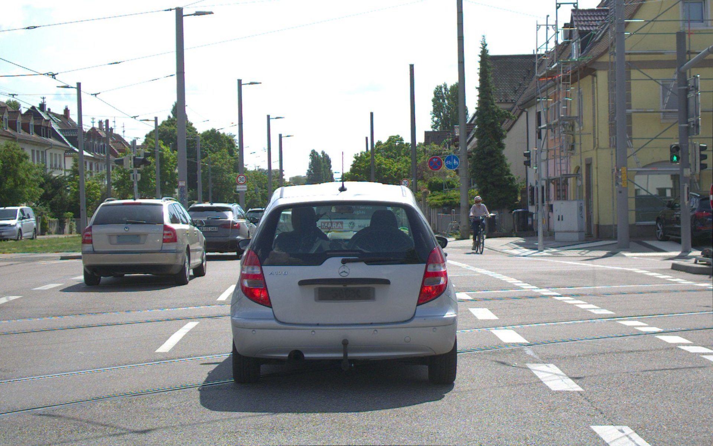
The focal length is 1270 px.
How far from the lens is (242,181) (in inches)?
2851

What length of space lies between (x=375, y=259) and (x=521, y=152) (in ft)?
212

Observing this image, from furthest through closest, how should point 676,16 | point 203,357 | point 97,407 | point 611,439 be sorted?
point 676,16 > point 203,357 > point 97,407 > point 611,439

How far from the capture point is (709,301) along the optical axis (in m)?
17.8

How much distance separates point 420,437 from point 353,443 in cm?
49

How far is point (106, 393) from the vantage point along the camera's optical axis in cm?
965

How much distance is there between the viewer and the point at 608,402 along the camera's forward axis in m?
9.42

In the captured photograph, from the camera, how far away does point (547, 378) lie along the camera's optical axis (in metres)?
10.6

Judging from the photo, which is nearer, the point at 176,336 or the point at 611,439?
the point at 611,439

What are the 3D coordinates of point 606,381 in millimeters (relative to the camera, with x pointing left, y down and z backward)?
(-2074, 1333, -10452)

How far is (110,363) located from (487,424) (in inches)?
162

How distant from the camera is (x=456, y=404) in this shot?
9132mm

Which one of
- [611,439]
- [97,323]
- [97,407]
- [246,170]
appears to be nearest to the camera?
[611,439]

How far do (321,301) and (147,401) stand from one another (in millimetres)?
1524

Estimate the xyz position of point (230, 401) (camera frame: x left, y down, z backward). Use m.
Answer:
(0.90, 1.33, -9.27)

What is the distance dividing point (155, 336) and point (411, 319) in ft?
17.1

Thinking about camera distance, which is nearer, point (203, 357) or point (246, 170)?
point (203, 357)

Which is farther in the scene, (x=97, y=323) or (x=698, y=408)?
(x=97, y=323)

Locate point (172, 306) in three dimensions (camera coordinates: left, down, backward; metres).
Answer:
(2.51, 1.21, -17.56)

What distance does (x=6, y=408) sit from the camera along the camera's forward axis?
358 inches

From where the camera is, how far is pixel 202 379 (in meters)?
10.4

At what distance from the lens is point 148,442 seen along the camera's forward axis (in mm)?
7748

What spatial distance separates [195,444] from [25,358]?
4609 millimetres
